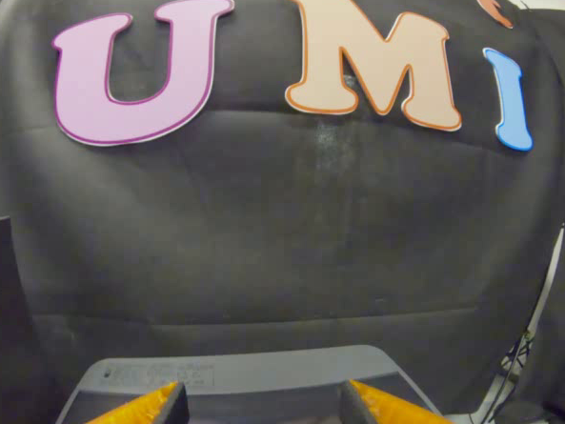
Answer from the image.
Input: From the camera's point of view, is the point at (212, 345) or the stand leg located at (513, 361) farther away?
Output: stand leg located at (513, 361)
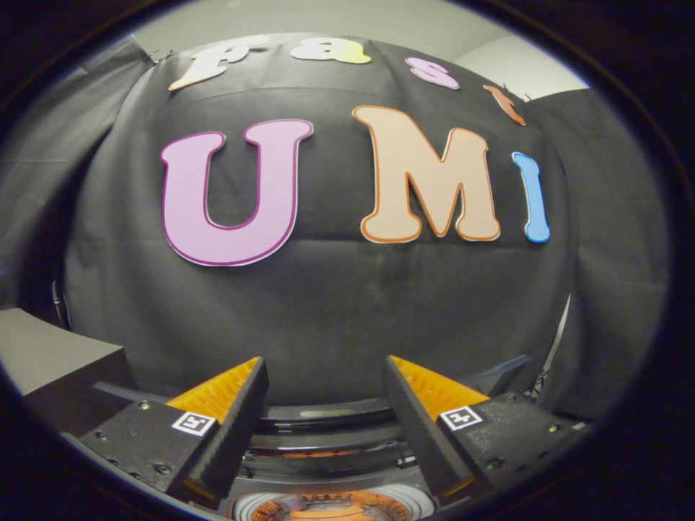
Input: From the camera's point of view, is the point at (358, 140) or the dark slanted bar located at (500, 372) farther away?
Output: dark slanted bar located at (500, 372)
